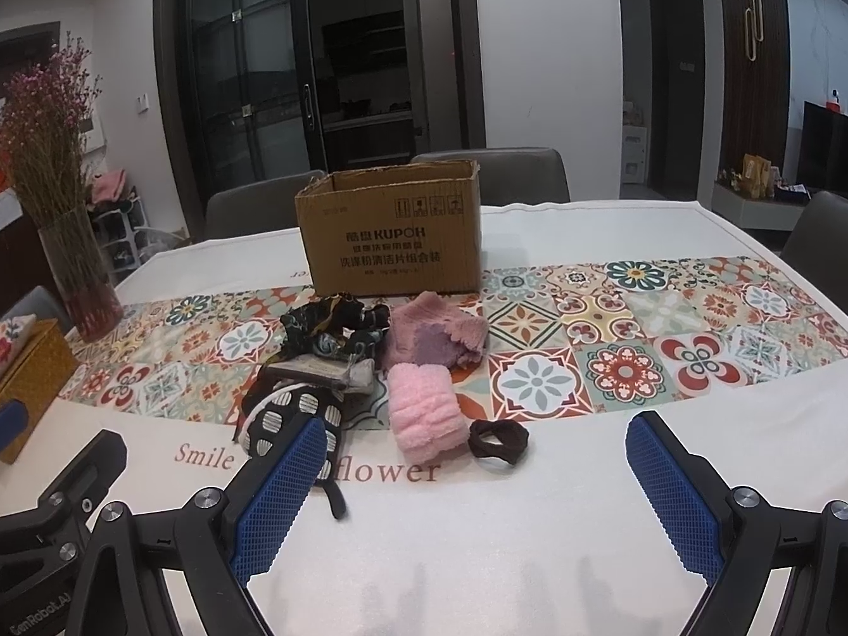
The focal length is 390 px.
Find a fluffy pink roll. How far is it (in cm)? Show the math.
Location: (429, 424)
Endpoints: (390, 421), (455, 396)
Span in the image = √((455 - 390)² + (421 - 396)²) = 70 px
True span ≈ 5.3 cm
Distance from the camera = focal length · true span / span in the image = 390 · 5.3 / 70 = 29.5 cm
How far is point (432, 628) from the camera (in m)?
0.181
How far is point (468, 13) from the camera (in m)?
1.220
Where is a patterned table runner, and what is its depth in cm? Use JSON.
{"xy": [584, 338], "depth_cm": 42.0}
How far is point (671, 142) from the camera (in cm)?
310.1
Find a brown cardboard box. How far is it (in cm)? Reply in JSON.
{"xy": [394, 230], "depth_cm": 46.6}
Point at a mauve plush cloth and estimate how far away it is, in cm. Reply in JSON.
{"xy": [429, 329], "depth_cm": 42.6}
